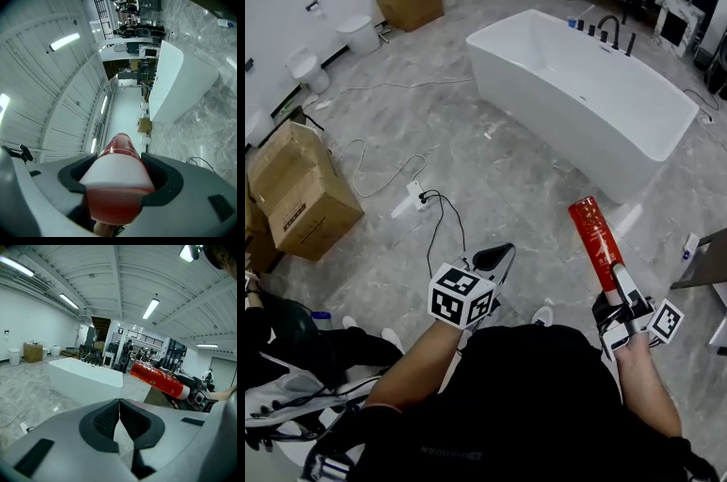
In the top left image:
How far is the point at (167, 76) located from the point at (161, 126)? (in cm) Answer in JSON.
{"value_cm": 177.3}

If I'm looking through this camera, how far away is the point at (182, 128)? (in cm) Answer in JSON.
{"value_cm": 105.4}

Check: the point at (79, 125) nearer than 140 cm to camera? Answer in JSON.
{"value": false}

